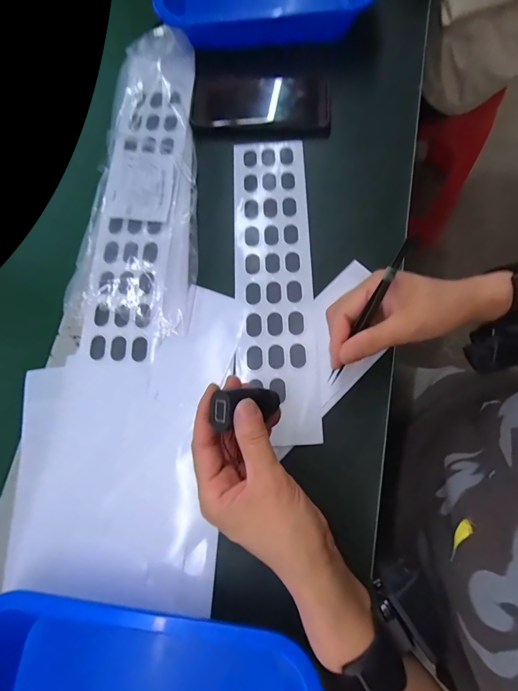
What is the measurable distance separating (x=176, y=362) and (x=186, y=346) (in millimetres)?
19

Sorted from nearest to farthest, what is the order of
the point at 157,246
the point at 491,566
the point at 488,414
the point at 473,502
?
the point at 491,566, the point at 473,502, the point at 488,414, the point at 157,246

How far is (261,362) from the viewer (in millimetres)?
325

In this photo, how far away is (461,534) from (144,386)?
0.970ft

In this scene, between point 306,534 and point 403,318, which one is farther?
point 403,318

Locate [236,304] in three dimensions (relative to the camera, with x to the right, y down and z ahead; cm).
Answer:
(-2.3, -4.1, 34.7)

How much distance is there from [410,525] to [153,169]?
0.462 m

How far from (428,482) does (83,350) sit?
38.2 centimetres

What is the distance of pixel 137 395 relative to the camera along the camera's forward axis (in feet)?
1.064

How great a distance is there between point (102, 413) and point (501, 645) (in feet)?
1.131

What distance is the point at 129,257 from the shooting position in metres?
0.355

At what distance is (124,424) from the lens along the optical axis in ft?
1.037

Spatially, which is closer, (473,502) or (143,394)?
(473,502)

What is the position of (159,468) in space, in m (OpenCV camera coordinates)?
(-0.095, 0.118, 0.309)

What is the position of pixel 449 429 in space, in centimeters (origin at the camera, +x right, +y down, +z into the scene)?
(20.7, 9.2, 34.5)

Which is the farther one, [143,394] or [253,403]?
[143,394]

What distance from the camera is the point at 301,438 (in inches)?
11.79

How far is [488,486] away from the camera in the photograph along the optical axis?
9.20 inches

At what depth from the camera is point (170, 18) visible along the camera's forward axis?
0.419m

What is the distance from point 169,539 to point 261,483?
0.455ft

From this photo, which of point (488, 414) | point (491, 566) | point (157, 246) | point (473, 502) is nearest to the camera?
point (491, 566)

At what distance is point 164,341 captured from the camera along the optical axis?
0.334 m

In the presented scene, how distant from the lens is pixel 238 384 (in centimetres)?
25.7
